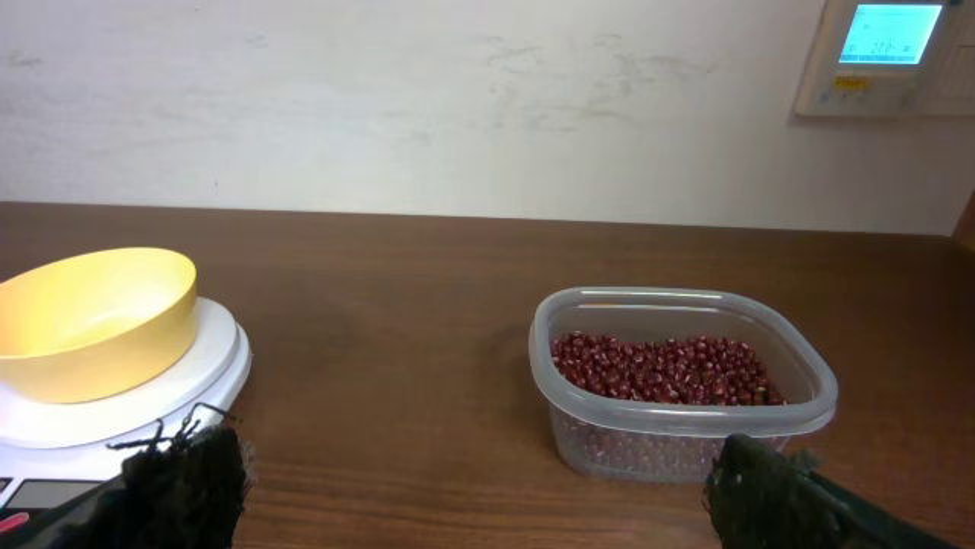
To remove the part of the white scale seen at (58, 462) from the shot by discarding one half, left or right, which half goes? Answer: left
If you kept only the pixel columns with index above width / 2, would the part of the white scale seen at (58, 462) still be visible? Answer: no
